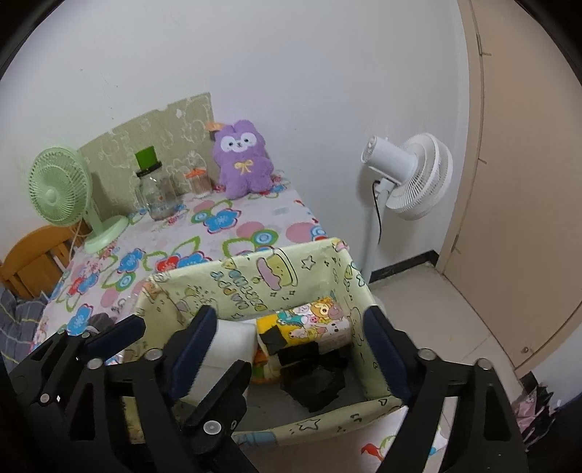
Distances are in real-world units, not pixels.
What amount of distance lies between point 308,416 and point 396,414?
3.23 inches

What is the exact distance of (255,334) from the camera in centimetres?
19.1

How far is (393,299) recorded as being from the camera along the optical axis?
1.084 metres

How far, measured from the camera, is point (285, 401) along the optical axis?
16.9cm

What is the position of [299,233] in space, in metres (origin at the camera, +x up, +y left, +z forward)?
(0.029, -0.017, 0.386)

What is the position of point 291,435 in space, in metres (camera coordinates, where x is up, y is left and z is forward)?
(-0.093, -0.001, 0.084)

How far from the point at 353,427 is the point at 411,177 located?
638 mm

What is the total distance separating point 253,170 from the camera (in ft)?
1.655

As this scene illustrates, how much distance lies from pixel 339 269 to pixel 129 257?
44.1 cm

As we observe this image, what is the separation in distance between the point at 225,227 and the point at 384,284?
1018mm

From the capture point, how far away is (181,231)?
1.454 feet

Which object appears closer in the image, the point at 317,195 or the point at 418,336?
the point at 317,195

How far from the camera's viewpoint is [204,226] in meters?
0.444

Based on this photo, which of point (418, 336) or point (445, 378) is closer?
point (445, 378)

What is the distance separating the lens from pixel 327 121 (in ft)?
1.982

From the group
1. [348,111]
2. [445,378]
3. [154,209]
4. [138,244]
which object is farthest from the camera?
[348,111]

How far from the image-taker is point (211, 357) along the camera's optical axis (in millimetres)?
167

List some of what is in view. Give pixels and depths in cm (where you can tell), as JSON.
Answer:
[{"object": "door", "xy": [509, 181]}, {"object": "cartoon towel", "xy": [309, 323], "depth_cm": 18.3}, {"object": "box", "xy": [254, 269], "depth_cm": 20.3}]
